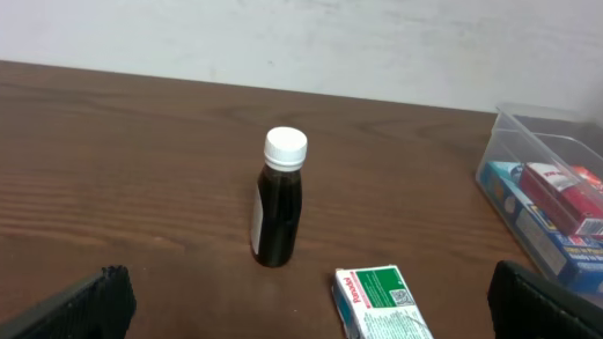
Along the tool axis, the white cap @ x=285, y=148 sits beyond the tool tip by 6.4 in.
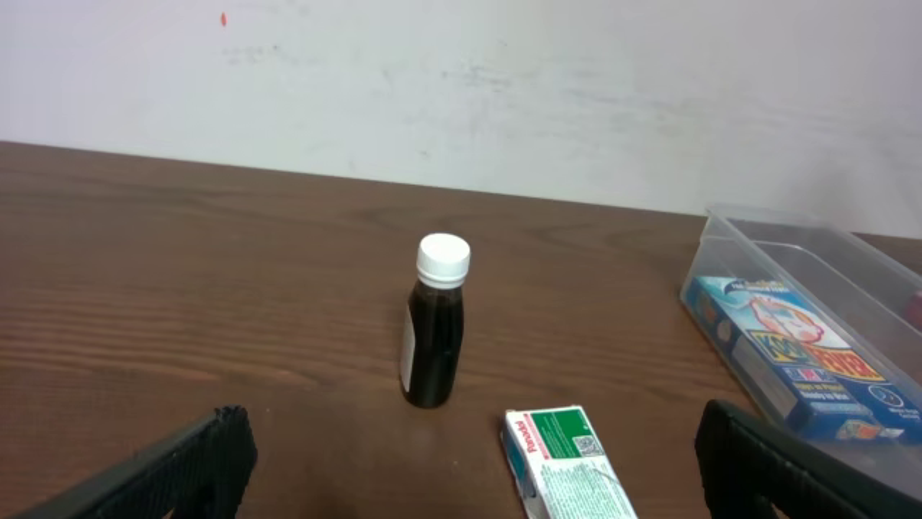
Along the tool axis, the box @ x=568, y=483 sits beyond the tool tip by 3.8 in.
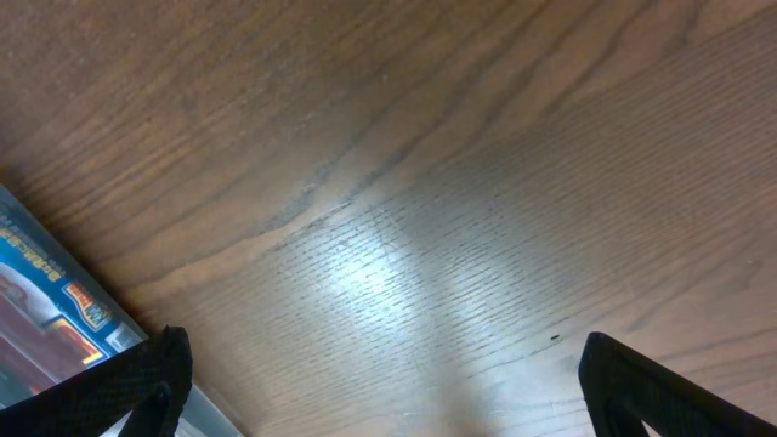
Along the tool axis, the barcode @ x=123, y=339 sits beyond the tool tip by 5.1 in.
